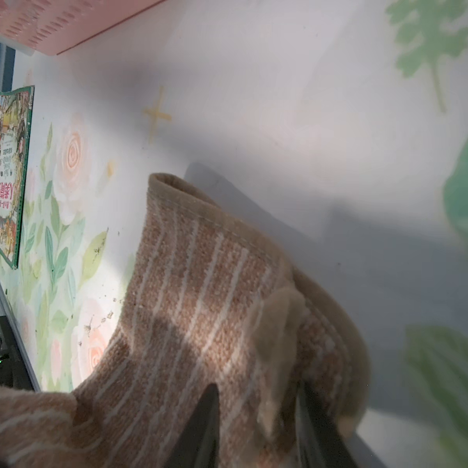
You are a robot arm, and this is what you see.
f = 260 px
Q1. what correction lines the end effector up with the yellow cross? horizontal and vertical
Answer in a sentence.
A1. The sideways and vertical offset from the gripper's axis to the yellow cross is 6.2 cm left and 8.1 cm up.

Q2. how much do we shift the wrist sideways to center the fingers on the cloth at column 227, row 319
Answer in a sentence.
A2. To be in line with the cloth, the fingertips should slide 0.9 cm left.

